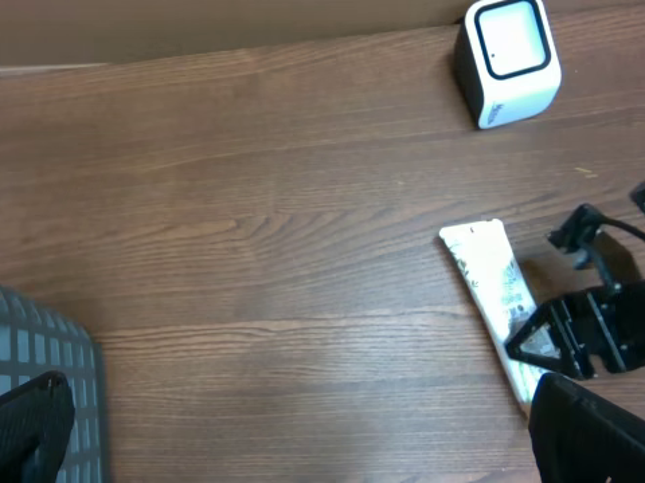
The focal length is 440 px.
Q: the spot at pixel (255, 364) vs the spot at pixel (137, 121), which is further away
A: From the camera's viewpoint, the farther of the spot at pixel (255, 364) and the spot at pixel (137, 121) is the spot at pixel (137, 121).
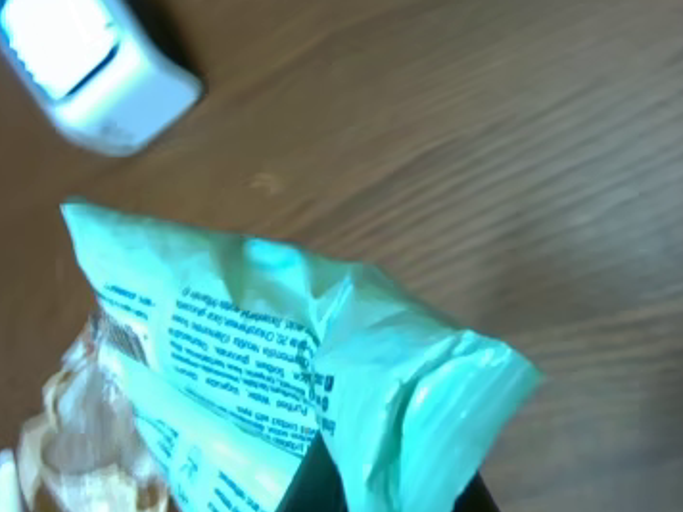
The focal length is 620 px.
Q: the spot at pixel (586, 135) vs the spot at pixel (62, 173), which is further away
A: From the camera's viewpoint, the farther of the spot at pixel (586, 135) and the spot at pixel (62, 173) is the spot at pixel (62, 173).
